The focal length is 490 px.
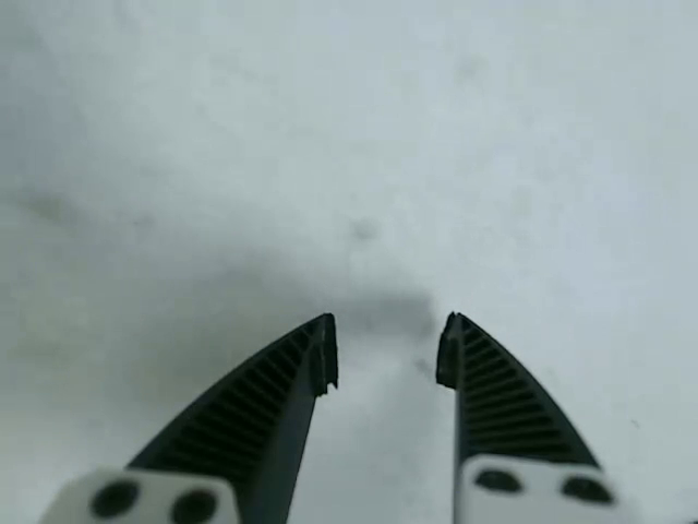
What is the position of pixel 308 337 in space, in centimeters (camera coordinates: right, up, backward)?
(-1.2, -1.8, -11.6)

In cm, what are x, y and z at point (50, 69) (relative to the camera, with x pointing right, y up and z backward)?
(-7.1, 4.4, -11.2)

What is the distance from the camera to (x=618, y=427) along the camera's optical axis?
0.16 metres

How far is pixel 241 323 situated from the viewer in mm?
139

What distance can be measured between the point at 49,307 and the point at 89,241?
0.91 inches

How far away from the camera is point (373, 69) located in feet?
0.39

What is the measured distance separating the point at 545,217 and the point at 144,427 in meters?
0.13

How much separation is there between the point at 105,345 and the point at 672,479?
19.3 cm

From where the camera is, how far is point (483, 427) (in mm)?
91

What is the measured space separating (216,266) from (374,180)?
48 mm

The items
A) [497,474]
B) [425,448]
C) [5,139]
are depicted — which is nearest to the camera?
[497,474]

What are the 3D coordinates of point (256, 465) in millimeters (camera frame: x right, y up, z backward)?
(-17, -33, -80)

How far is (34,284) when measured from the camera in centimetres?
13.2

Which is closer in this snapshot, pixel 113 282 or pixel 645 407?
pixel 113 282

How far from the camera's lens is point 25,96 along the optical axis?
0.11 metres

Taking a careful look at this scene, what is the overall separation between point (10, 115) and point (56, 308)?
0.167 ft

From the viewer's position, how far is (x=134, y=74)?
0.373ft

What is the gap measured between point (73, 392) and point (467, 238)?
0.399 ft

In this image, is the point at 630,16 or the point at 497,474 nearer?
the point at 497,474

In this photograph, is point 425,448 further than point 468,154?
Yes

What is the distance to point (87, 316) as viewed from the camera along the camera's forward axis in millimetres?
136

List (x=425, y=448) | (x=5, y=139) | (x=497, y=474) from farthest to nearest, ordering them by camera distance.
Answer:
(x=425, y=448), (x=5, y=139), (x=497, y=474)

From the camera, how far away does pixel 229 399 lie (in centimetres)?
9.3
